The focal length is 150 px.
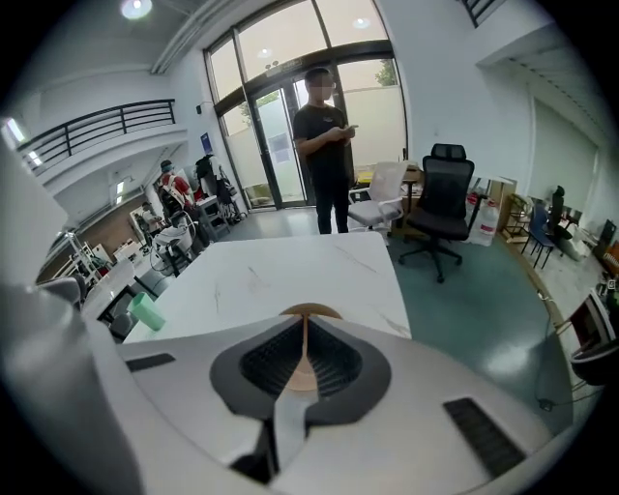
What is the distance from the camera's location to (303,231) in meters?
2.20

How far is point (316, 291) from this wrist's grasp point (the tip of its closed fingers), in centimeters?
19.6

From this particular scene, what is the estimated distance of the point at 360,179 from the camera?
206.1 centimetres

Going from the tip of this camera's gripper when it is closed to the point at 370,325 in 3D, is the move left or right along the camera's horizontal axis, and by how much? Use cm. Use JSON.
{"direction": "right", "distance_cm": 11.1}

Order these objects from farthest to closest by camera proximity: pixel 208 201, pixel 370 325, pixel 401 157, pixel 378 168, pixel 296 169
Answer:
pixel 296 169 > pixel 208 201 > pixel 401 157 > pixel 378 168 > pixel 370 325

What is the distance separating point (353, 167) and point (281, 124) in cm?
151.0

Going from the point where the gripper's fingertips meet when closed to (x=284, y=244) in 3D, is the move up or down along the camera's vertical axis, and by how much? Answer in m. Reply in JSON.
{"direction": "up", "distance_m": 0.051}

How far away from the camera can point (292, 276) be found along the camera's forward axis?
13.68 inches

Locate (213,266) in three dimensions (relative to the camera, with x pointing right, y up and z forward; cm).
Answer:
(-32.8, -8.0, 45.7)

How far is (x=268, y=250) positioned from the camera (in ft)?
1.53

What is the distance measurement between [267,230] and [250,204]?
1.44 metres

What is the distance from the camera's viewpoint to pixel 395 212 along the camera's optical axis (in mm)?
1318

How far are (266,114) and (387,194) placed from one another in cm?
259.0

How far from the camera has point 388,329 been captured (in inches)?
7.72

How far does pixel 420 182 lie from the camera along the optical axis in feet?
4.87

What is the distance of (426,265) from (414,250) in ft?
0.60

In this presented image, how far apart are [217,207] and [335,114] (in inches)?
101.24

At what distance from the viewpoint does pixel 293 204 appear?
3.06 meters

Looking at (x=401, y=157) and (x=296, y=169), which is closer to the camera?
(x=401, y=157)

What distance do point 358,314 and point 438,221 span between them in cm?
123.2

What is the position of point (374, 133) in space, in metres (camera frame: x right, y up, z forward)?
(1.052, 1.708, 1.840)

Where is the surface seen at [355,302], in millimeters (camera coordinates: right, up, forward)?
(90, -109, 254)

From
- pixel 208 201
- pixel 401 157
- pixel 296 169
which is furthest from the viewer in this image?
pixel 296 169

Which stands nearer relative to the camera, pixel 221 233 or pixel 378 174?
pixel 378 174

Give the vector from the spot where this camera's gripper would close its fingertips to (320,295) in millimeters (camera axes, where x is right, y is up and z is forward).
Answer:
(34, -52, 178)

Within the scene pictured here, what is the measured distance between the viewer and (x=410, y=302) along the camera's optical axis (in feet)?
3.16

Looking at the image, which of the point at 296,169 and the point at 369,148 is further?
the point at 296,169
